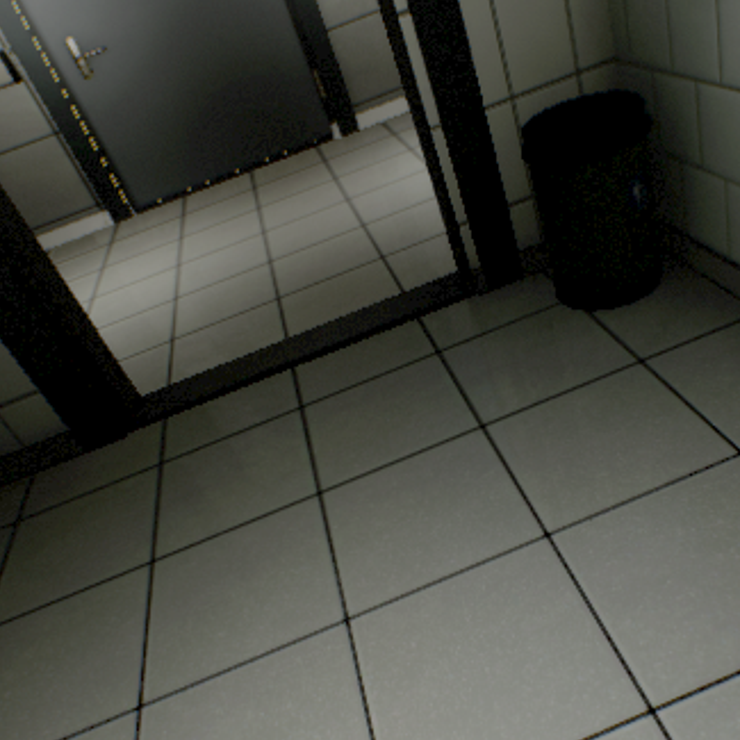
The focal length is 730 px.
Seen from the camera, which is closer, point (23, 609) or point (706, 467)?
point (706, 467)

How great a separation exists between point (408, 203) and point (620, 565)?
8.98 feet

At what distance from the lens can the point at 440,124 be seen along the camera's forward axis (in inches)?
97.8

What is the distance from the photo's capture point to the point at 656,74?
2241 mm

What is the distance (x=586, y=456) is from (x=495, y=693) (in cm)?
70

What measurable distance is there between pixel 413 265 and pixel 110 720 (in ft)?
7.02

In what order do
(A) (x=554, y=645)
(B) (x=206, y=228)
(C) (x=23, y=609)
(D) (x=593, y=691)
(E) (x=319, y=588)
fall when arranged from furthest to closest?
1. (B) (x=206, y=228)
2. (C) (x=23, y=609)
3. (E) (x=319, y=588)
4. (A) (x=554, y=645)
5. (D) (x=593, y=691)

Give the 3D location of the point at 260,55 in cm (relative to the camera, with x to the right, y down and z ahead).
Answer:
(-68, -204, 528)

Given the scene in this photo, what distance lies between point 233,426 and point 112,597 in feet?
2.41

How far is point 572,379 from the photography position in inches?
82.8

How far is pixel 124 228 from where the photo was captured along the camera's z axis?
539 cm

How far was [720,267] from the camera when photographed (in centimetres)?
219

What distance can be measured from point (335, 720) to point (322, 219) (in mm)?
3110

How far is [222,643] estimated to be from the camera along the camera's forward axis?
171 cm

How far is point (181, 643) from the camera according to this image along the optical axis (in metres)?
1.76

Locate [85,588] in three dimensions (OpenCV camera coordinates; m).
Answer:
(-0.78, 0.62, 2.08)

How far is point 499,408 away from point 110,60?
4.18m

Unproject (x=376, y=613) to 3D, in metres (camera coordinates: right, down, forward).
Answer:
(0.02, 0.56, 1.61)

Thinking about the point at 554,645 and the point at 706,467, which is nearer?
the point at 554,645

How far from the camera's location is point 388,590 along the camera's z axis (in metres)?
1.66

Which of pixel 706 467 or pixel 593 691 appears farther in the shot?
pixel 706 467

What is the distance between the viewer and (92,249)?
520 centimetres

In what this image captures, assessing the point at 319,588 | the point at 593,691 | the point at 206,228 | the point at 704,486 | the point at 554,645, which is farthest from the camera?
the point at 206,228
